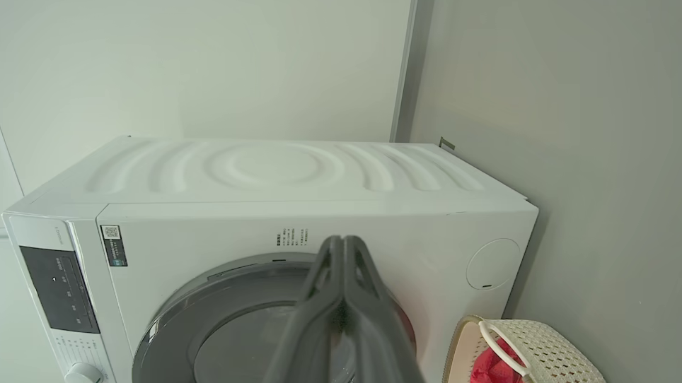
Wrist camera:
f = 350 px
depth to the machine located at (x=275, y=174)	64.7 centimetres
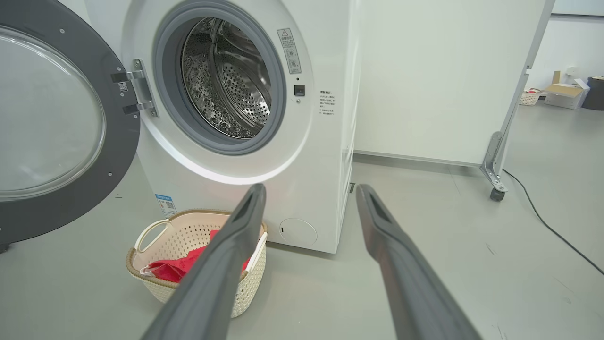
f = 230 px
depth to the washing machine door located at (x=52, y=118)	40.2 centimetres
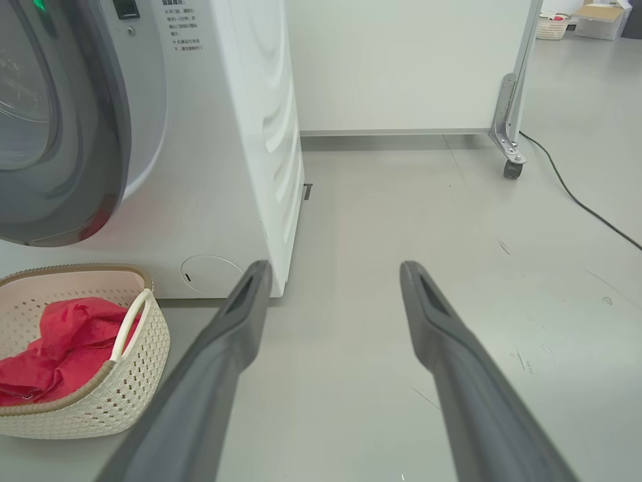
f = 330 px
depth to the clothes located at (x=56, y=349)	39.8 centimetres
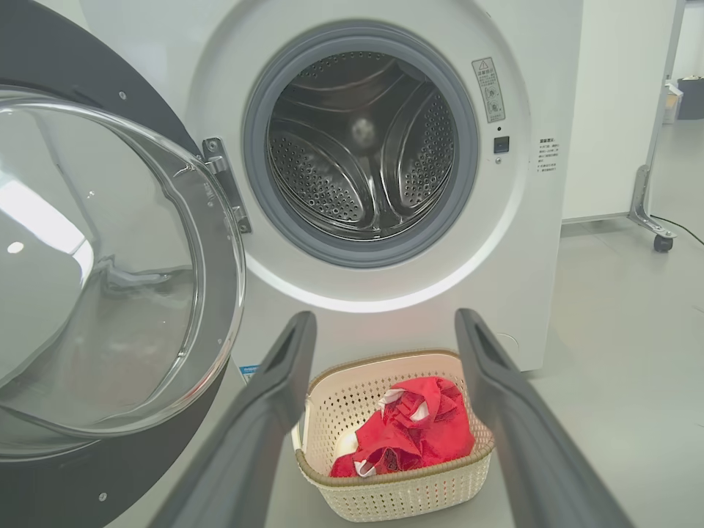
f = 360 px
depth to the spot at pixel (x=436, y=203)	55.9 centimetres
